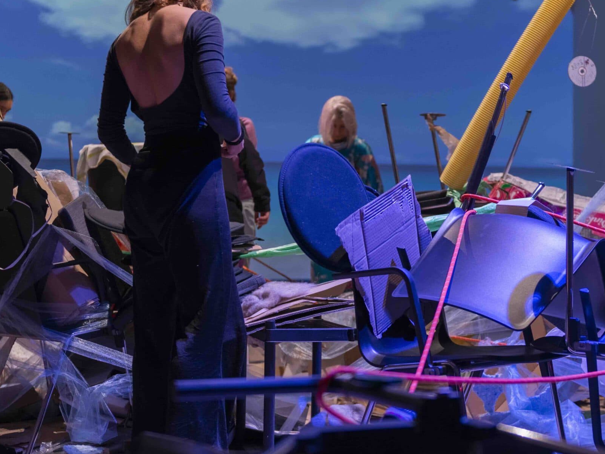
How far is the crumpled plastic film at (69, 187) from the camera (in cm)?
283.6
